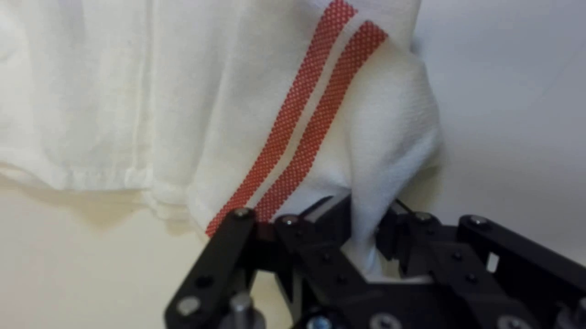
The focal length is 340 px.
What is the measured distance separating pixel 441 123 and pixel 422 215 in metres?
0.058

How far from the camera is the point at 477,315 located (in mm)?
74

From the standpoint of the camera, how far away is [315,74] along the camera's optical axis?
0.160 m

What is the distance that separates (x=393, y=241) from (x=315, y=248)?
4.2cm

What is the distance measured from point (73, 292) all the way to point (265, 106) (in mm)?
198

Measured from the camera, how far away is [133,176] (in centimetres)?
20.1

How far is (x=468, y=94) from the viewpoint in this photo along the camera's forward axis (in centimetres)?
16.1

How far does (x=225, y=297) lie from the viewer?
0.088 m

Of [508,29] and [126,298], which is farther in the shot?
[126,298]

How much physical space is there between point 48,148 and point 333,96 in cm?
17.2

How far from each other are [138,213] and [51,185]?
5.3cm

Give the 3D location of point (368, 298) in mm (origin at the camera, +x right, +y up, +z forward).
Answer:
(18, -31, 79)

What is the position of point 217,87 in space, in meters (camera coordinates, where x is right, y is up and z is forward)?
(-0.040, 0.041, 0.175)

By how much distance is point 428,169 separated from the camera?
17.5 centimetres

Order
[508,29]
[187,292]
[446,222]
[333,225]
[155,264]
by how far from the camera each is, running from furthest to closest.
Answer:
1. [155,264]
2. [446,222]
3. [508,29]
4. [333,225]
5. [187,292]

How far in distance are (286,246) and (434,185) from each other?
0.103 metres

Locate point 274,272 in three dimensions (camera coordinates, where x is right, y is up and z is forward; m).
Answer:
(-0.006, -0.033, 0.102)

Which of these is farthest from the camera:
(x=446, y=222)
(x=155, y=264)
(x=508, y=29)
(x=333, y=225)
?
(x=155, y=264)

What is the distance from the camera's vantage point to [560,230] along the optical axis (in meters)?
0.175

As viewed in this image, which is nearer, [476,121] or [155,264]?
[476,121]

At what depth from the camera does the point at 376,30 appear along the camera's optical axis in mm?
144

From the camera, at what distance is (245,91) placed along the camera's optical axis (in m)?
0.171

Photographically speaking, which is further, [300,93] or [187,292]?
[300,93]
